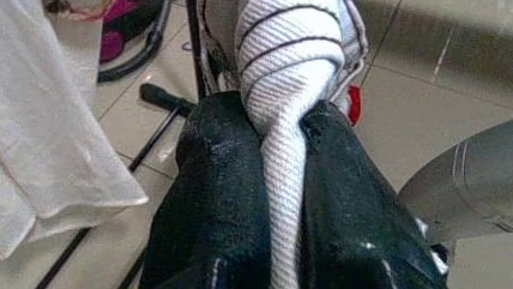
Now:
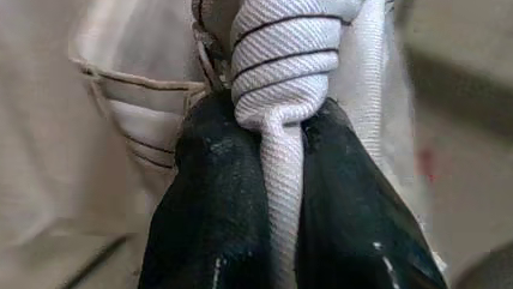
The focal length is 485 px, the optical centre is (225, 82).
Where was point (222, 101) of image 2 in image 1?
on the gripper
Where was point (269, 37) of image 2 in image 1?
moved
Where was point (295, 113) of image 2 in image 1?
moved
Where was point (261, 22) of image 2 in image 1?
moved
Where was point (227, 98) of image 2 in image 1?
on the gripper
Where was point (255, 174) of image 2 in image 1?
on the gripper
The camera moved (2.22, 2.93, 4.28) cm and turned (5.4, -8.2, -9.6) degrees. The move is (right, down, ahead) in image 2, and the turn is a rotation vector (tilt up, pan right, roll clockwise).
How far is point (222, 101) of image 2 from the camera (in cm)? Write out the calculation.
Match in image 1: it moves with the camera, so can't triangulate
Depth ≈ 7.8 cm
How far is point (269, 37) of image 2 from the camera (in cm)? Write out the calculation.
Match in image 1: it moved, so can't triangulate
Depth ≈ 7.4 cm
